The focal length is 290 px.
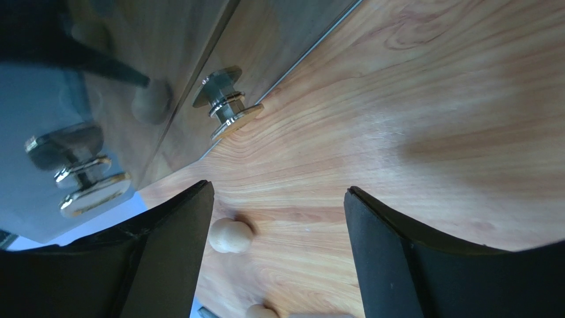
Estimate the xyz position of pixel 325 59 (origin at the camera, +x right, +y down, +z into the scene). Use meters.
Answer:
(0.026, -0.055, 0.159)

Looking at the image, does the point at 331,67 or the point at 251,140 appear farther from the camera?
the point at 251,140

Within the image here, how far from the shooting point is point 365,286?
11.2cm

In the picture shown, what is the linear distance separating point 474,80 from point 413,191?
6.5 centimetres

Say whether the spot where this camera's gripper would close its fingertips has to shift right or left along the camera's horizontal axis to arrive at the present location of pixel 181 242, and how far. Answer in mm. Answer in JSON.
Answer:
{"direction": "left", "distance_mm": 35}

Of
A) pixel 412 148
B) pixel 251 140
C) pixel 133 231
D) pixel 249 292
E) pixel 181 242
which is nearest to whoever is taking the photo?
pixel 133 231

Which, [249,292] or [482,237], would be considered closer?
[482,237]

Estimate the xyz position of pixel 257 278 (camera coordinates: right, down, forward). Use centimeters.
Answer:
(-2.9, 15.9, 37.4)

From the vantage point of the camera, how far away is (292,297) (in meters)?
0.320

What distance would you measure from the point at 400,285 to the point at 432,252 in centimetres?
2.2

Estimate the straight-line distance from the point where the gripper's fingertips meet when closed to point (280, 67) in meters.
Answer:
0.071

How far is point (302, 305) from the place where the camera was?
1.030 feet

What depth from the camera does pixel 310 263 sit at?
0.863ft

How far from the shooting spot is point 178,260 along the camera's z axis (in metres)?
0.102

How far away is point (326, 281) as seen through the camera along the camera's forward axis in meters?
0.257

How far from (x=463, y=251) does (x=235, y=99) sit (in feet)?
0.417

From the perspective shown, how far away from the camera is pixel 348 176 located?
18.4 centimetres

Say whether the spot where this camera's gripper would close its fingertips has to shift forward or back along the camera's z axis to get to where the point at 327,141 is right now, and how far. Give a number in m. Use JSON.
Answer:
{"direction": "forward", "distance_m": 0.034}

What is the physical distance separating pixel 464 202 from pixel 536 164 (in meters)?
0.035

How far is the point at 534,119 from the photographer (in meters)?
0.106

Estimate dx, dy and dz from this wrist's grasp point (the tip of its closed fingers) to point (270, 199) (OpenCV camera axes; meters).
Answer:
(-0.007, 0.021, 0.114)

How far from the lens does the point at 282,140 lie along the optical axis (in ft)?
0.708

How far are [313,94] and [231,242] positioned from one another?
7.62 inches

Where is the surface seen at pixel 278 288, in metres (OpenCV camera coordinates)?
(-0.001, 0.155, 0.338)

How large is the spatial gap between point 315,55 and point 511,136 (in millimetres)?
101

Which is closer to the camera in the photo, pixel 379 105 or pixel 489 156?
pixel 489 156

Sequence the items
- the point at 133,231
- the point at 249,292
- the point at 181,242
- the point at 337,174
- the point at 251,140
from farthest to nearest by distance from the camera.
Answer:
the point at 249,292 > the point at 251,140 > the point at 337,174 > the point at 181,242 > the point at 133,231
